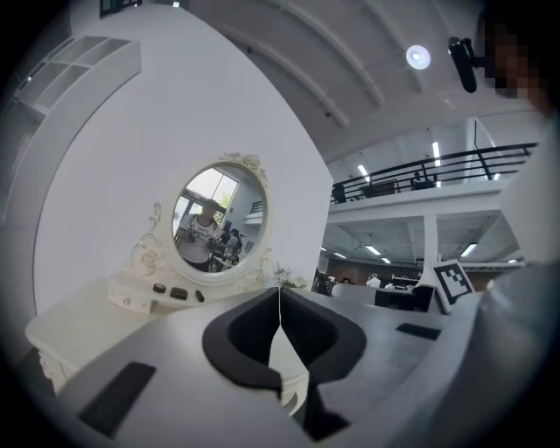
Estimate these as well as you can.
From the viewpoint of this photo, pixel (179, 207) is 51.4 cm away.
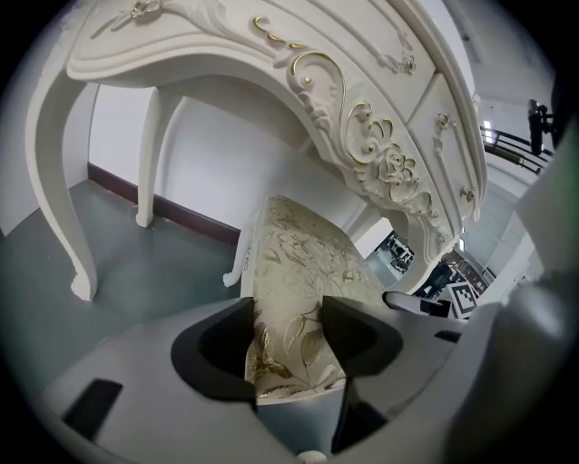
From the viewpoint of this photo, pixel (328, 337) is 8.1 cm away.
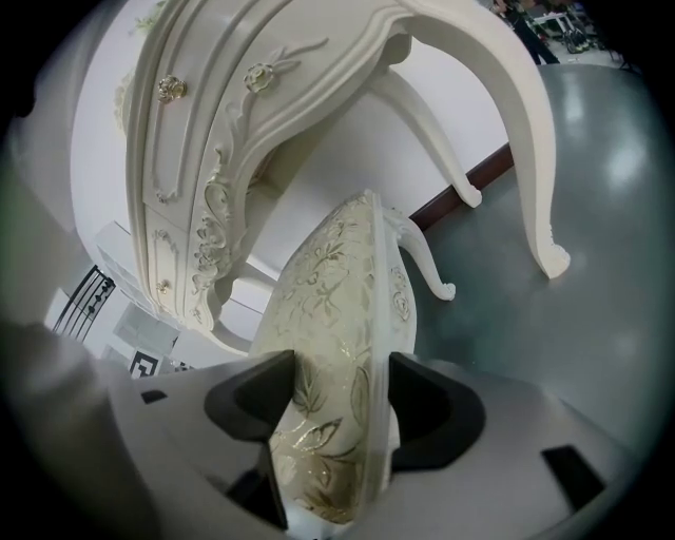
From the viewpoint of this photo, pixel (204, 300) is 31.6 cm away.
